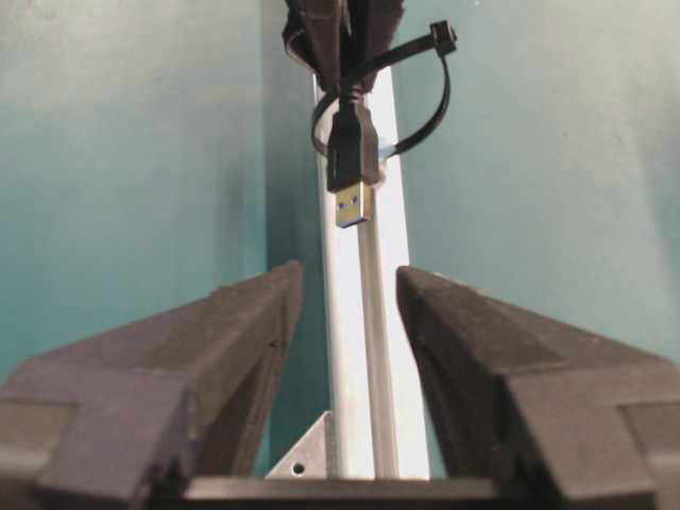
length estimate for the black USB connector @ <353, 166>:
4.2cm
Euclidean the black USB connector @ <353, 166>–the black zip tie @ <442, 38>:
4.7cm
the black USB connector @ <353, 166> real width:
1.6cm
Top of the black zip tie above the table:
10.1cm
